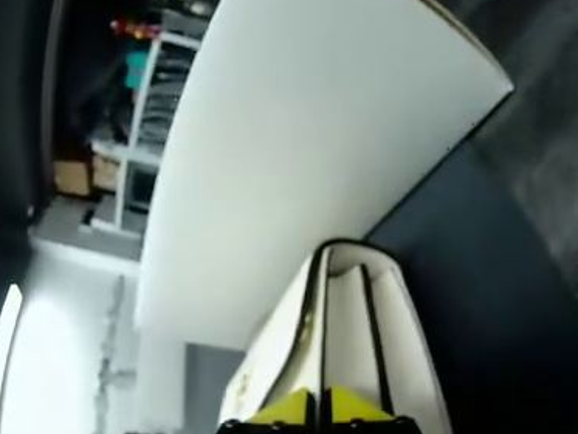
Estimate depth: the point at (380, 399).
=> 112 mm
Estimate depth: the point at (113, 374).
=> 2059 mm
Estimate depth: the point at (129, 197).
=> 3775 mm
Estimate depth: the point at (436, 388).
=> 110 mm
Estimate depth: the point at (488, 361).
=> 113 mm
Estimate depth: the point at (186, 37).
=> 1984 mm
